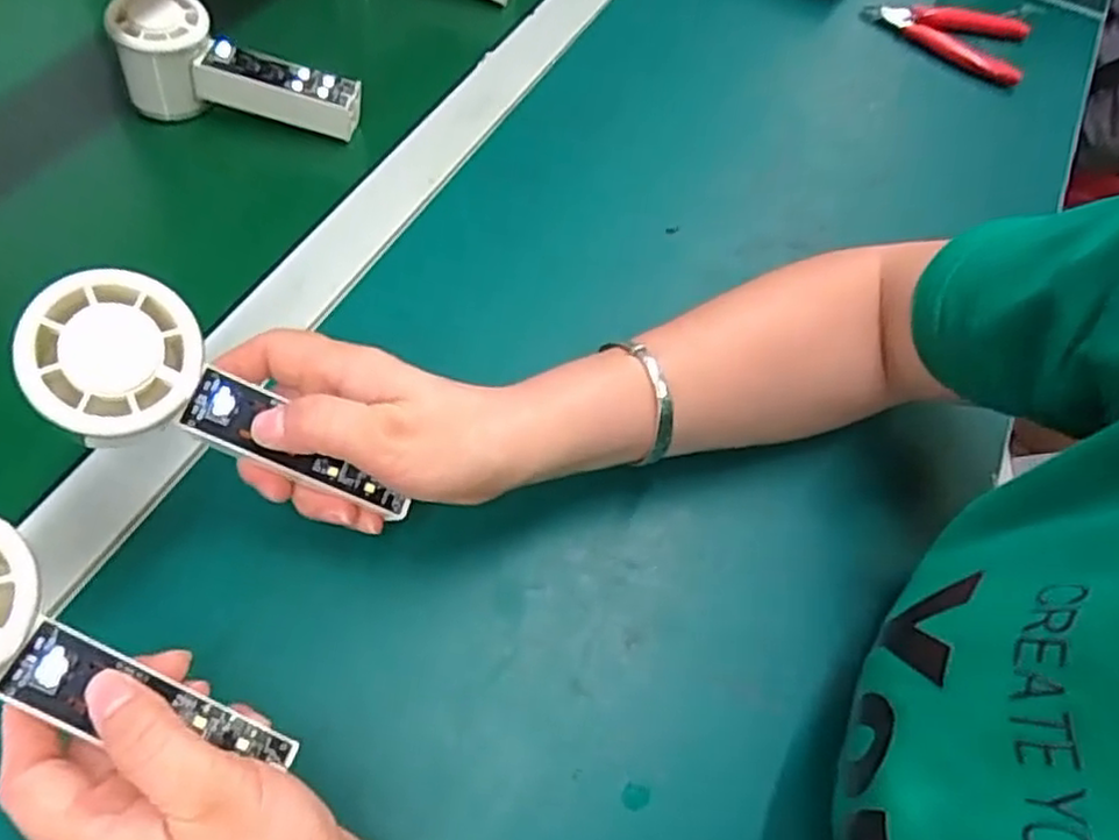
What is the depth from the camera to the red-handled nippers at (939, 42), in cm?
61.9
